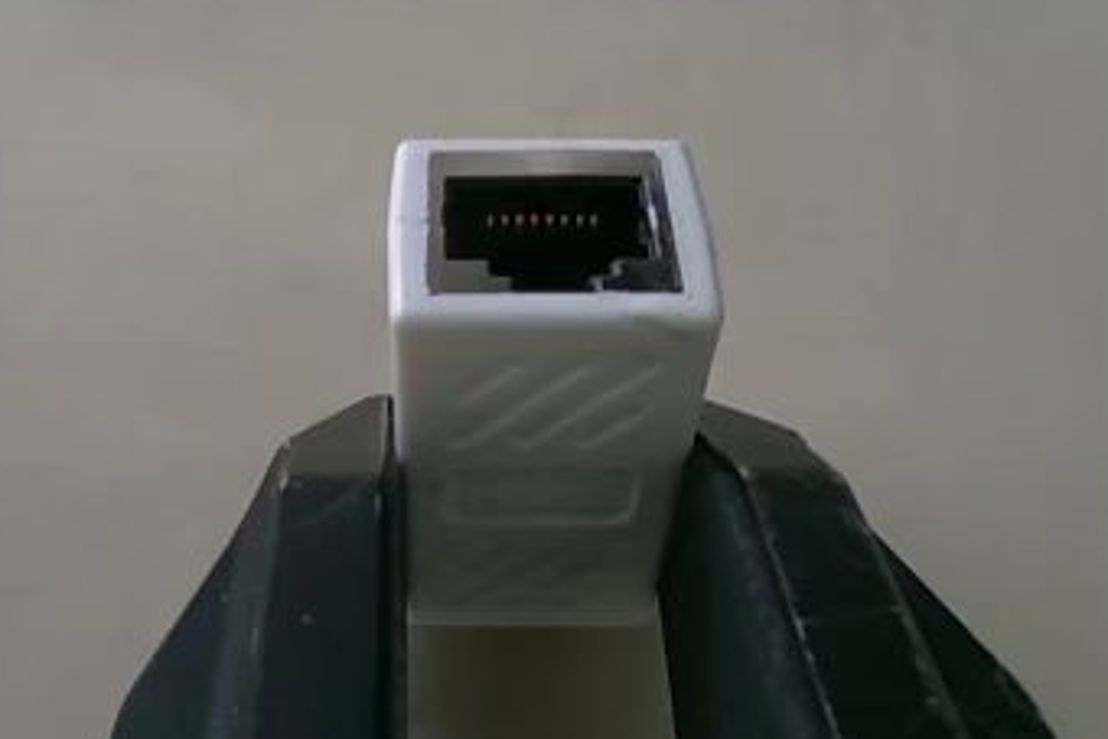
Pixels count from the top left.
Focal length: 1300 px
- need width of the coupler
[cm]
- 2 cm
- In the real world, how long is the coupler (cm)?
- 4 cm
